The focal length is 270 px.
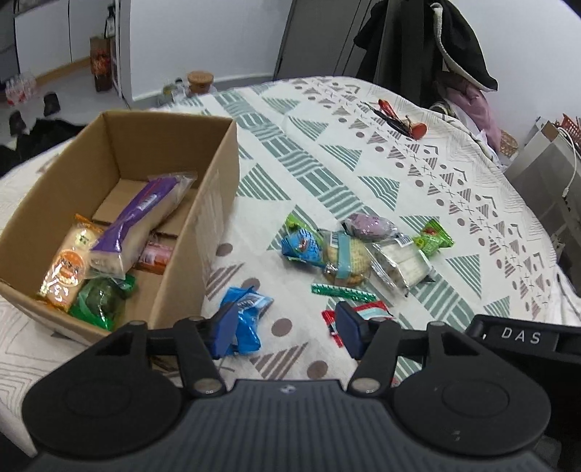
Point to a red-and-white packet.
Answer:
[376, 311]

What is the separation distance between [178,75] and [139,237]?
134.5 cm

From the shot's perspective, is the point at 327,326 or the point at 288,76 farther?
the point at 288,76

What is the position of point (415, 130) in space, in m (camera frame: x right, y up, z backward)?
(0.274, 0.238, -0.495)

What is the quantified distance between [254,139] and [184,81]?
3.784 feet

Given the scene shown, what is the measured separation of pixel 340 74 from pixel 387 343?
1458 mm

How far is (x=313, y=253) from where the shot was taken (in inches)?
9.87

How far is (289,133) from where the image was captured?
40.4 cm

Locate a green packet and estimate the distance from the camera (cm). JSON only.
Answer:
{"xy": [98, 301], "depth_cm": 16.7}

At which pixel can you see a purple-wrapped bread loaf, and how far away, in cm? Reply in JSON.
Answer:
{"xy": [138, 225], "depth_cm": 19.9}

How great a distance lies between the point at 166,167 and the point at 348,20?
4.327 ft

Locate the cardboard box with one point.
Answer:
(120, 203)

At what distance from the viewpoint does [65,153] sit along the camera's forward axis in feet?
0.567

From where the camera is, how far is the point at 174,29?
903 mm

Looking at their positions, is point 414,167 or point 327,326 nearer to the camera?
point 327,326

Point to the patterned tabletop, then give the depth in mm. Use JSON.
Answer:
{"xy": [418, 174], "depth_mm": 416}

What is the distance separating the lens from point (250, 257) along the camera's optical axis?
254 mm

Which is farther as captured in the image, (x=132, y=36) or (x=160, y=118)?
(x=132, y=36)

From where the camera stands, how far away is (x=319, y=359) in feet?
0.667

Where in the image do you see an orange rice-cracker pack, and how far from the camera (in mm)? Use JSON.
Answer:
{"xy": [67, 269], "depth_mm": 173}

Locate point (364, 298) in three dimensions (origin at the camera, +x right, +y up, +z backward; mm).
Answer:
(73, -54, -247)

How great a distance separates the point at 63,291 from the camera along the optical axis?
0.163m

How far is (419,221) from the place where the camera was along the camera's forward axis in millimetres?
339
